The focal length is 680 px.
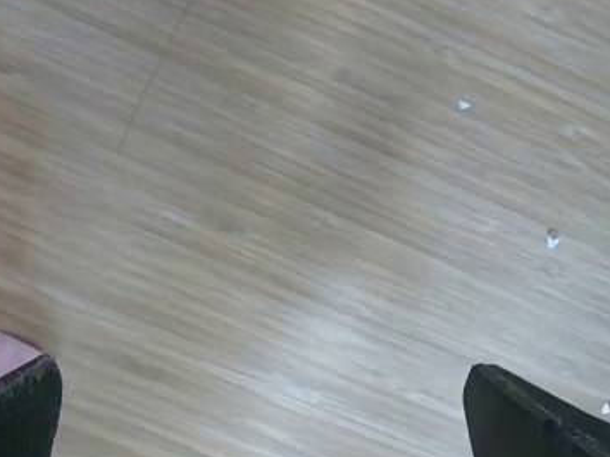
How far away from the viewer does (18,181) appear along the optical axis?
259 millimetres

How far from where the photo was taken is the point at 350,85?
256 mm

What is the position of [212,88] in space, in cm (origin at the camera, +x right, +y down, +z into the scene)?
(-3.4, -5.1, 25.5)

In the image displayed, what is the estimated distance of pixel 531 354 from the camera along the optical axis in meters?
0.272

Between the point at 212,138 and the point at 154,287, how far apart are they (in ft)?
0.205

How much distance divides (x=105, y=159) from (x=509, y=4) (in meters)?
0.158

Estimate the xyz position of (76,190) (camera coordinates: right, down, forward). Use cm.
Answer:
(-8.8, -1.4, 26.0)

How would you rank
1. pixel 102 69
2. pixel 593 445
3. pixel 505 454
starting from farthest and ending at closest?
pixel 102 69 > pixel 505 454 > pixel 593 445

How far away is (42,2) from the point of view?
0.819ft

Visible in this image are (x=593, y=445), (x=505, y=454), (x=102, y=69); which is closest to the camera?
(x=593, y=445)

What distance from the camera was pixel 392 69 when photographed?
0.255 meters

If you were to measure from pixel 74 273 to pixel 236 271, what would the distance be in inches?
2.53

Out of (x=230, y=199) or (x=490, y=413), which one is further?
(x=230, y=199)

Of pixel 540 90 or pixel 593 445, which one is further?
pixel 540 90

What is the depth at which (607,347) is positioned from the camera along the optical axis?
0.893 ft

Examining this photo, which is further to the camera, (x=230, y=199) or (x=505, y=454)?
(x=230, y=199)

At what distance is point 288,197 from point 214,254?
1.43 inches

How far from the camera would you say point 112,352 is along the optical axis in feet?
0.884

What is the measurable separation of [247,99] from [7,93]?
0.090 m

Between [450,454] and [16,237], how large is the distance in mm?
198

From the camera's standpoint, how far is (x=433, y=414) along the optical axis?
0.276m

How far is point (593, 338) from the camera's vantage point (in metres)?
0.272

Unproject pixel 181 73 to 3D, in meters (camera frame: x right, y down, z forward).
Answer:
(-0.046, -0.057, 0.254)
